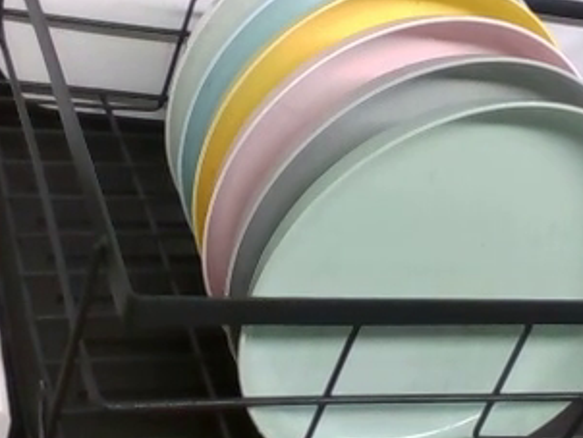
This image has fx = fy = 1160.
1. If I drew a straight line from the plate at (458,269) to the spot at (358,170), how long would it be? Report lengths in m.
0.080 metres.
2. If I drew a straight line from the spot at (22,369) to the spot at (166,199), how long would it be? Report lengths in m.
0.172 metres.
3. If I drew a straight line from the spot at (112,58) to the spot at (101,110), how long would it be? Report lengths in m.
0.032 metres.
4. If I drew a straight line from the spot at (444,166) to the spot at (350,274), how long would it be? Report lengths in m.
0.059 metres.
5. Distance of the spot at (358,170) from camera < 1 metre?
Yes.
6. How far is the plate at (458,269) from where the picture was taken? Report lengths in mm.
504 millimetres.
